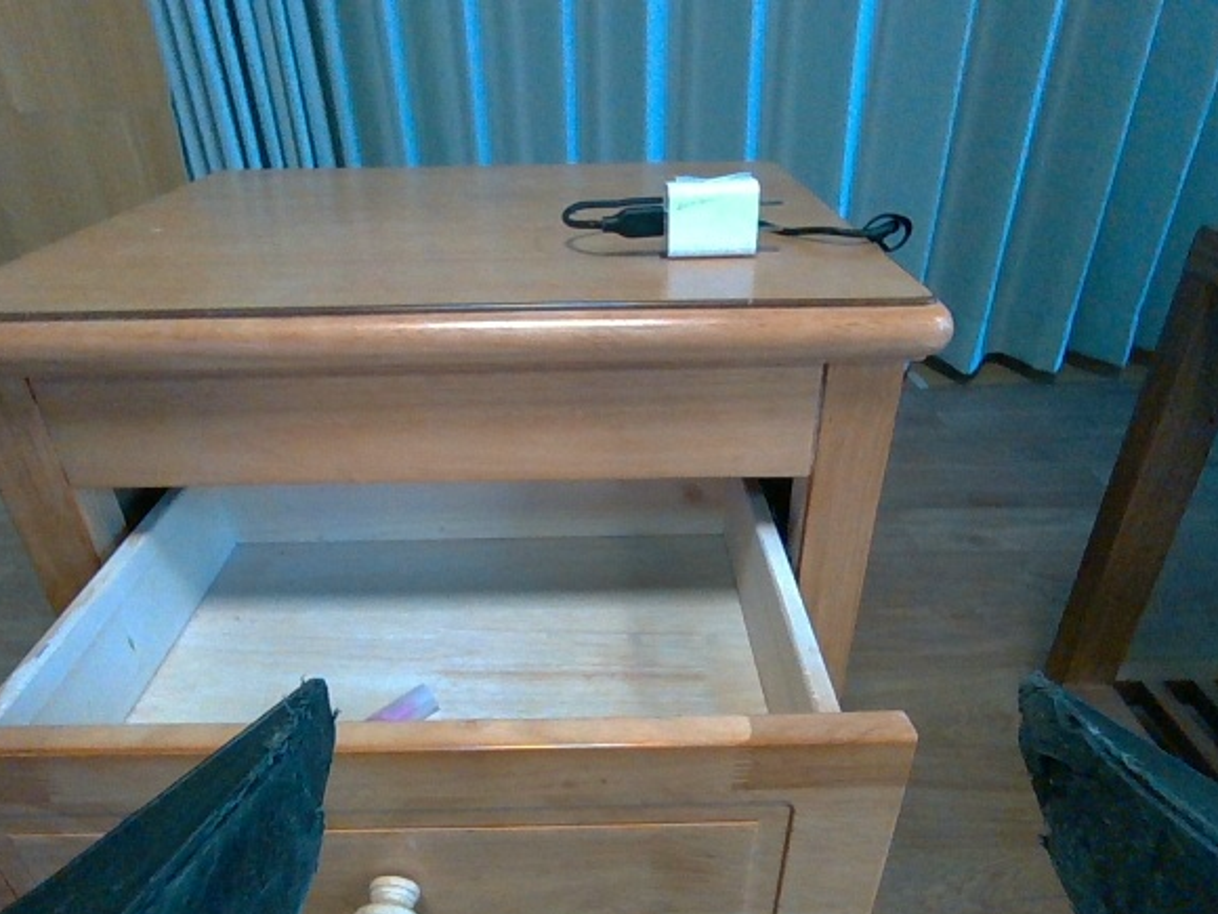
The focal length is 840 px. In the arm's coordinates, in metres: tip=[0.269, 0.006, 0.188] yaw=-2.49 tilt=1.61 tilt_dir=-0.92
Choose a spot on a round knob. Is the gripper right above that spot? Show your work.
Round knob: pixel (385, 912)
Going straight down, the gripper lands: below the image
Gap right in the image ≈ -0.088 m
Gap up in the image ≈ 0.115 m
Image right, in the arm's axes = (cos(yaw), sin(yaw)) = (cos(-2.49), sin(-2.49)) = (-0.795, -0.606)
Image up, in the arm's axes = (-sin(yaw), cos(yaw)) = (0.606, -0.795)
Move = gap right * image right + gap up * image up = -0.088 * (-0.795, -0.606) + 0.115 * (0.606, -0.795) = (0.140, -0.038) m
New position = tip + move = (0.269, 0.006) + (0.140, -0.038) = (0.409, -0.032) m
Distance to move = sqrt(0.140^2 + (-0.038)^2) = 0.145 m
Lined up (within 0.02 m)? 0.145 >= 0.02, so no
